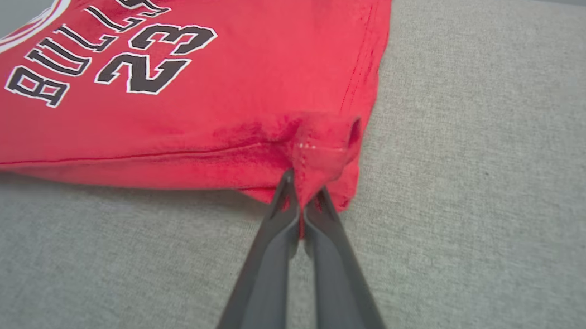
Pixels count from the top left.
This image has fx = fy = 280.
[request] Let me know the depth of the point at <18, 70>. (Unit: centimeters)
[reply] 22.2 centimeters.
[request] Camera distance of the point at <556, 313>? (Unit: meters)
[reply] 0.115 meters.
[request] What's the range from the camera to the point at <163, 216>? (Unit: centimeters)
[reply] 15.5 centimeters.
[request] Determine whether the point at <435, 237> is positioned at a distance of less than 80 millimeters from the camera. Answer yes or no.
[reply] No.
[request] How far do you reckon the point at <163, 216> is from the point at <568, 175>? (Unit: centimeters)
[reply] 22.5 centimeters.
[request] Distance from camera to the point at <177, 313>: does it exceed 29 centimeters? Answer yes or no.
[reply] No.
